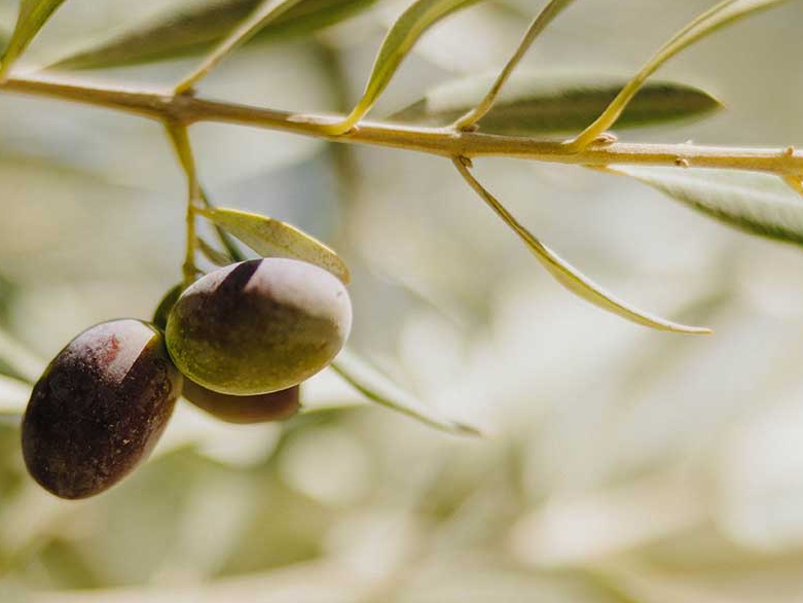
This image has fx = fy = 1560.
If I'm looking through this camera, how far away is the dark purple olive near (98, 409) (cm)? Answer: 16.7
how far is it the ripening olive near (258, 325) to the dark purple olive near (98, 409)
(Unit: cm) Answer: 2.1
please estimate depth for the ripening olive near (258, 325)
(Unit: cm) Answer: 16.0
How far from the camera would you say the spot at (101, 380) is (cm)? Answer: 16.8
